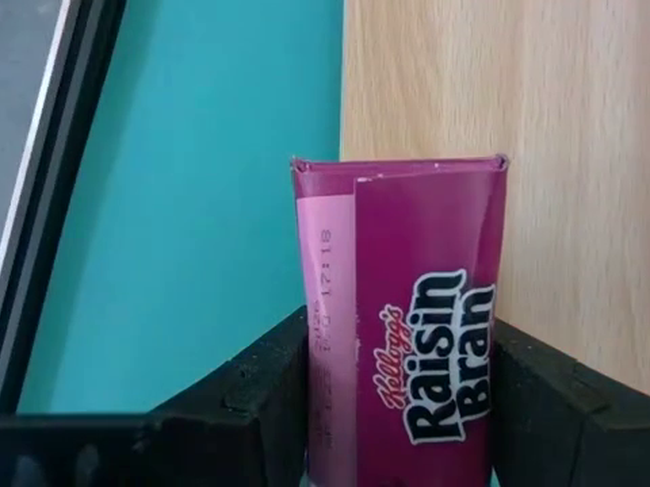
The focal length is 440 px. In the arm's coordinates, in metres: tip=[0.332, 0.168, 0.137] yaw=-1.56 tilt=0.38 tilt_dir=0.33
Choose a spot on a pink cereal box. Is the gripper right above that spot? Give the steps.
Pink cereal box: pixel (402, 311)
Going straight down, the gripper lands at: (391, 324)
Offset right in the picture ≈ 0.003 m
Offset up in the picture ≈ 0.007 m
Picture right, in the arm's axes = (cos(yaw), sin(yaw)) = (cos(-1.56), sin(-1.56)) = (0.011, -1.000)
Picture up, in the arm's axes = (-sin(yaw), cos(yaw)) = (1.000, 0.011)
Move = offset right × picture right + offset up × picture up = 0.003 × (0.011, -1.000) + 0.007 × (1.000, 0.011) = (0.007, -0.003) m
Goal = tip + move = (0.332, 0.168) + (0.007, -0.003) = (0.339, 0.165) m
Length of the move = √(0.007² + (-0.003)²) = 0.008 m
Lined up (within 0.02 m)? 0.008 < 0.02, so yes
